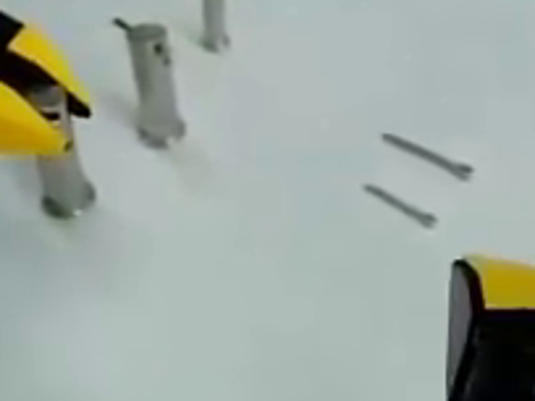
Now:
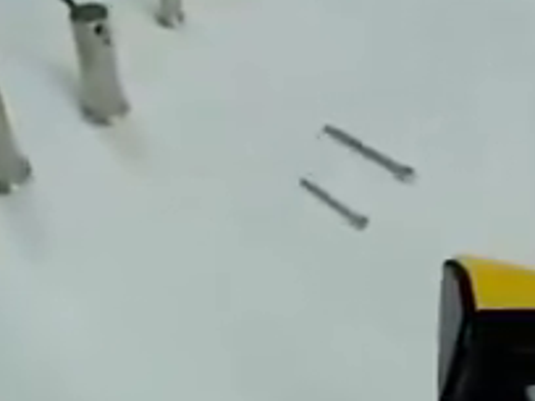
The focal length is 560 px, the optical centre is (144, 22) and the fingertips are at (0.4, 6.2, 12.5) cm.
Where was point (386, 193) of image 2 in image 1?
[449, 192]
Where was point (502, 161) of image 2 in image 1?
out of view
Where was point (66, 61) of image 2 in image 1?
[122, 86]
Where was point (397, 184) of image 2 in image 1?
[459, 183]
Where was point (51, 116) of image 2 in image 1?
[109, 141]
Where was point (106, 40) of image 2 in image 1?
[165, 60]
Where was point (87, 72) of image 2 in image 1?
[144, 95]
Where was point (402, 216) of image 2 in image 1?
[467, 212]
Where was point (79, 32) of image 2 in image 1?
[137, 54]
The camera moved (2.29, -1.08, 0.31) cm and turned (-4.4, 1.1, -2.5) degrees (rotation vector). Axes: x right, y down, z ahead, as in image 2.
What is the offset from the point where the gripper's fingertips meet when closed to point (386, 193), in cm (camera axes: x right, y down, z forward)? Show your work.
Match in image 1: (449, 192)
Lens distortion: too large to triangulate
Depth ~ 23.4 cm
Right of the camera ~ 11.2 cm
Down from the camera ~ 7.9 cm
Offset = (right, down, depth) - fingertips = (11.2, 7.9, 23.4) - (0.4, 6.2, 12.5) = (10.8, 1.7, 10.9) cm
Between the fingers? no
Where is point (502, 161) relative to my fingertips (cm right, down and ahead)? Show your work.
Match in image 1: out of view, so can't triangulate
Depth ~ 23.6 cm
Right of the camera ~ 18.1 cm
Down from the camera ~ 7.0 cm
Offset = (right, down, depth) - fingertips = (18.1, 7.0, 23.6) - (0.4, 6.2, 12.5) = (17.7, 0.8, 11.1) cm
Between the fingers? no
